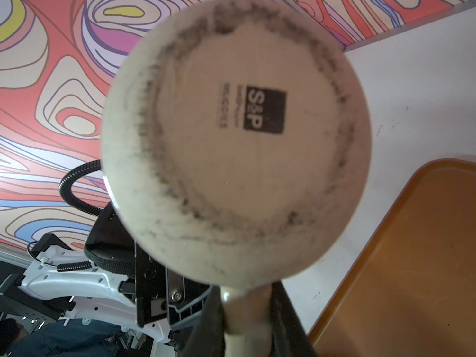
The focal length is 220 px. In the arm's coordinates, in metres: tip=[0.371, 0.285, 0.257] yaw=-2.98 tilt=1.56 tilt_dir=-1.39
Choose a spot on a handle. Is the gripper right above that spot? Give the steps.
Handle: at (246, 317)
Where the gripper would land: below the image
Gap right in the image ≈ 0.012 m
Gap up in the image ≈ -0.019 m (as if seen from straight overhead; perspective puts the point's pixel above the landing spot)
Image right, in the arm's axes = (cos(yaw), sin(yaw)) = (cos(-2.98), sin(-2.98)) = (-0.987, -0.161)
Image up, in the arm's axes = (-sin(yaw), cos(yaw)) = (0.161, -0.987)
Move = gap right × image right + gap up × image up = 0.012 × (-0.987, -0.161) + (-0.019) × (0.161, -0.987) = (-0.015, 0.017) m
Goal = tip + move = (0.371, 0.285) + (-0.015, 0.017) = (0.356, 0.302) m
Length of the move = √((-0.015)² + 0.017²) = 0.023 m
Lined up (within 0.02 m)? 0.023 ≥ 0.02, so no
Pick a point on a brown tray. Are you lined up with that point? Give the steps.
Brown tray: at (452, 285)
Where the gripper would land: below the image
Gap right in the image ≈ 0.025 m
Gap up in the image ≈ 0.073 m
Image right, in the arm's axes = (cos(yaw), sin(yaw)) = (cos(-2.98), sin(-2.98)) = (-0.987, -0.161)
Image up, in the arm's axes = (-sin(yaw), cos(yaw)) = (0.161, -0.987)
Move = gap right × image right + gap up × image up = 0.025 × (-0.987, -0.161) + 0.073 × (0.161, -0.987) = (-0.013, -0.076) m
Goal = tip + move = (0.371, 0.285) + (-0.013, -0.076) = (0.358, 0.209) m
Length of the move = √((-0.013)² + (-0.076)²) = 0.077 m
Lined up (within 0.02 m)? 0.077 ≥ 0.02, so no
